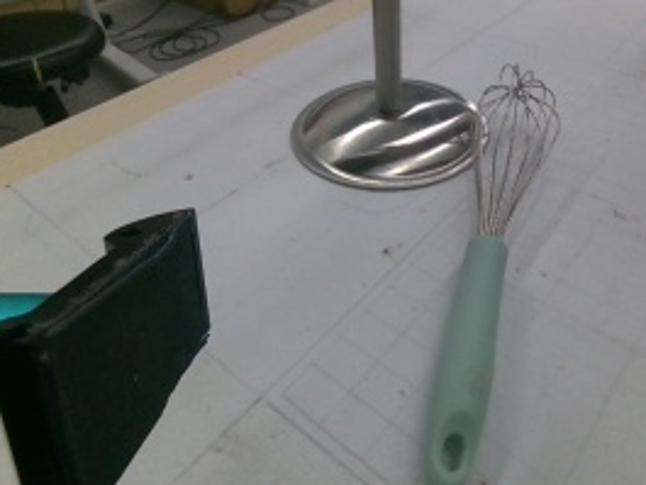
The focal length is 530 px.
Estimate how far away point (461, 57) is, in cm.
49.4
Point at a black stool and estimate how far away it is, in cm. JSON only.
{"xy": [1, 59], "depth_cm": 94.4}
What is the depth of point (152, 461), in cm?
21.4
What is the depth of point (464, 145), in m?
0.379
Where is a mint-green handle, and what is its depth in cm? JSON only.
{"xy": [471, 332], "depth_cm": 23.4}
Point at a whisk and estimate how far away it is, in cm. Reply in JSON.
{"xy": [518, 101], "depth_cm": 43.4}
